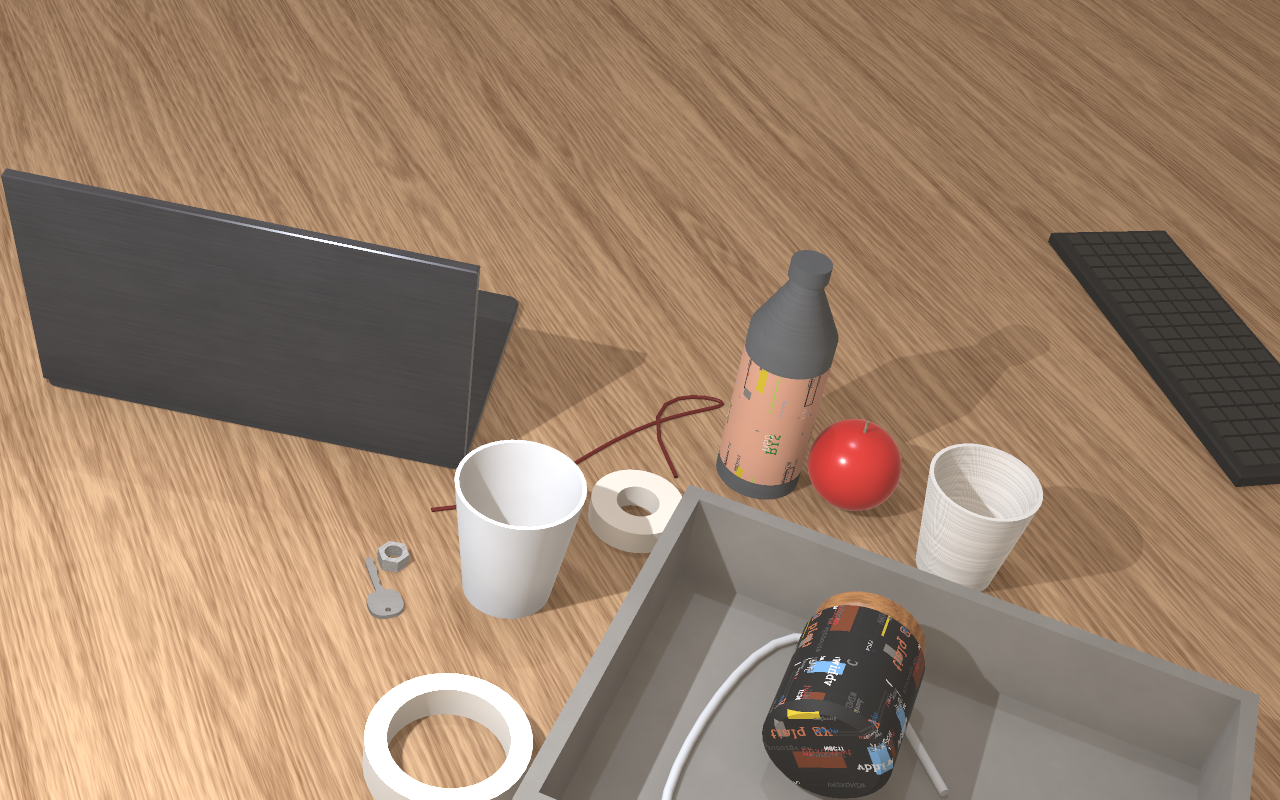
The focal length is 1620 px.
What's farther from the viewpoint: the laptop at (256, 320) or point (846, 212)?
point (846, 212)
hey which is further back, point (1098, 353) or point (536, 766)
point (1098, 353)
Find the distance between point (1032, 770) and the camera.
about 1.07 m
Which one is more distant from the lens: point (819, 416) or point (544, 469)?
point (819, 416)
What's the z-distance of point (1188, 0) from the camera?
about 2.14 m
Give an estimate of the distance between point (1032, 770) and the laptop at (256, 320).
about 0.61 m
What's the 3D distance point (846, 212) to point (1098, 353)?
about 0.28 m
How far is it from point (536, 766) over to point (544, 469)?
about 0.25 m
